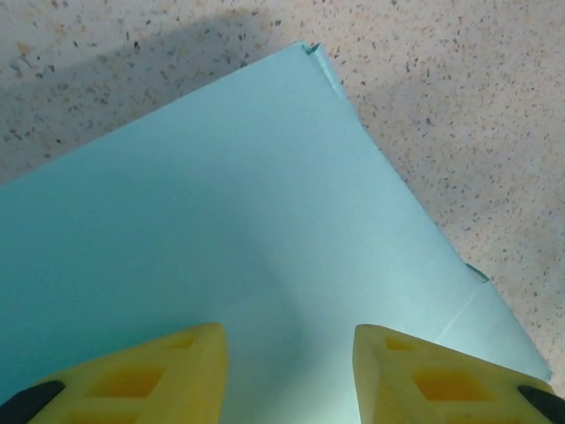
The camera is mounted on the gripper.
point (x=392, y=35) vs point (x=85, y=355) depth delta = 12.0 cm
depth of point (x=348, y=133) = 12.6 cm
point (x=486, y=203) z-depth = 23.9 cm
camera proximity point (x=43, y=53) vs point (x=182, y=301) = point (x=182, y=301)
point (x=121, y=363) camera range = 7.1 cm
